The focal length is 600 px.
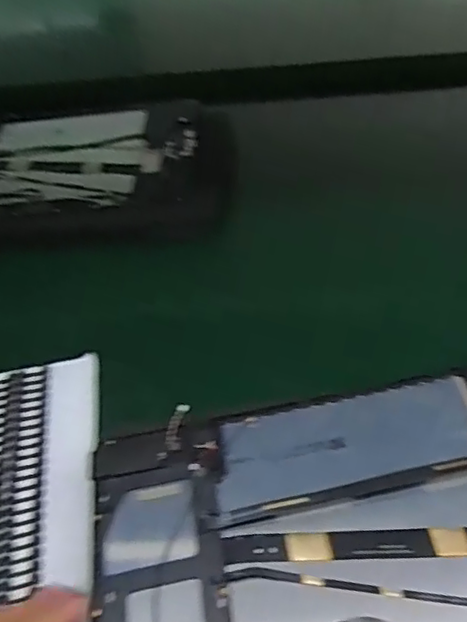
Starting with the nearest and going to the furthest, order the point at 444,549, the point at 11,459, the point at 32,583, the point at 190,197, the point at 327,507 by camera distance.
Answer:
the point at 444,549 → the point at 327,507 → the point at 32,583 → the point at 11,459 → the point at 190,197

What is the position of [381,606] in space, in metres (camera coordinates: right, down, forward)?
(0.061, 0.124, 0.227)

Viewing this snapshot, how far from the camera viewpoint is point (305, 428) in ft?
0.990

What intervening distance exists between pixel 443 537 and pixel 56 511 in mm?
201

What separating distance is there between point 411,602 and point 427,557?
0.072ft

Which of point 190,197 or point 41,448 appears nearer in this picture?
point 41,448

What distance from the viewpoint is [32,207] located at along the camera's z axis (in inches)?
19.96

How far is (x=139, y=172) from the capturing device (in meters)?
0.522

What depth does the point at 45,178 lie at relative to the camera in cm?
53.0

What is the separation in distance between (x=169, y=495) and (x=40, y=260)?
0.793ft

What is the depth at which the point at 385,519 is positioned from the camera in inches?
10.05

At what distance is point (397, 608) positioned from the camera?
0.225 m

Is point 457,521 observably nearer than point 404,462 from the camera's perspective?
Yes

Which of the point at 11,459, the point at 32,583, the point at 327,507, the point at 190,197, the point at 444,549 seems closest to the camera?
the point at 444,549

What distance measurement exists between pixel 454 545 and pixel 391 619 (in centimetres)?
4.4

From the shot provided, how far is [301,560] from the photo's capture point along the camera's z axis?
0.820 feet

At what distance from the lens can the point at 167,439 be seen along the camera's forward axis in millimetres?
307

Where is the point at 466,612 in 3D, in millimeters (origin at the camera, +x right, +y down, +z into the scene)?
(95, 125, 218)

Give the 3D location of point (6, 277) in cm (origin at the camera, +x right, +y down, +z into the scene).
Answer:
(-15.6, -1.6, 46.1)

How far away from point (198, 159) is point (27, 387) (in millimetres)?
231

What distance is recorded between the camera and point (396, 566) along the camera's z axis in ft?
0.785

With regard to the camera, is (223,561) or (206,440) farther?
(206,440)

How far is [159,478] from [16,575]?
0.284 ft
